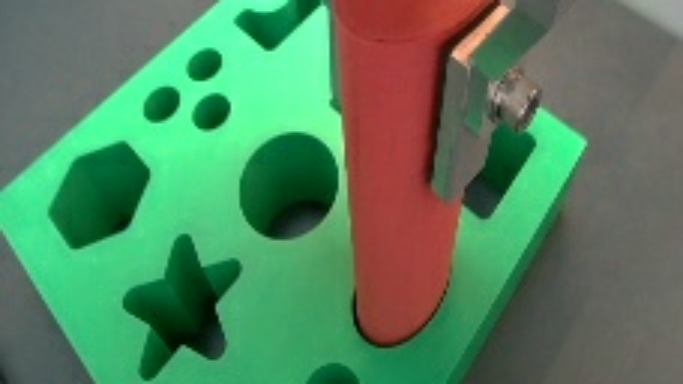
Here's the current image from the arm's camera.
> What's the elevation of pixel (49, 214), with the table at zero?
~4.9 cm
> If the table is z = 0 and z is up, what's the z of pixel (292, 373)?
~4.9 cm
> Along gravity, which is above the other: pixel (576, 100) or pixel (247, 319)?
pixel (247, 319)
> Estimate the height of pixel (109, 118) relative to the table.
~4.9 cm
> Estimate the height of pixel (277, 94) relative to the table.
~5.0 cm
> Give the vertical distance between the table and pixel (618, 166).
~0.0 cm
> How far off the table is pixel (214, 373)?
~4.9 cm
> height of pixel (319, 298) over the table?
~4.9 cm
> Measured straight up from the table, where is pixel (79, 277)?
~4.9 cm
